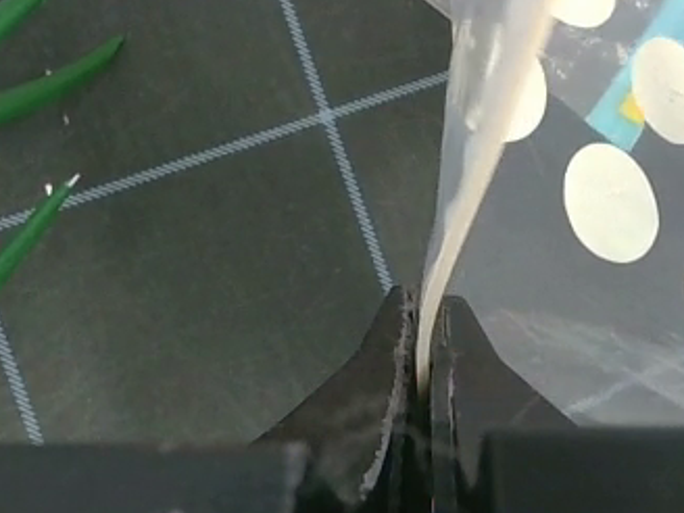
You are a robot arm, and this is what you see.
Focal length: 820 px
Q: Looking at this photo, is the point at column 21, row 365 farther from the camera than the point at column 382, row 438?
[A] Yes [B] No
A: [A]
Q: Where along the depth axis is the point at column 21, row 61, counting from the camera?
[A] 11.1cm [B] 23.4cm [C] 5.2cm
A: [B]
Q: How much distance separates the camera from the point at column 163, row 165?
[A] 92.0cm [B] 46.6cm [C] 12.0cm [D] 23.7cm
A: [D]
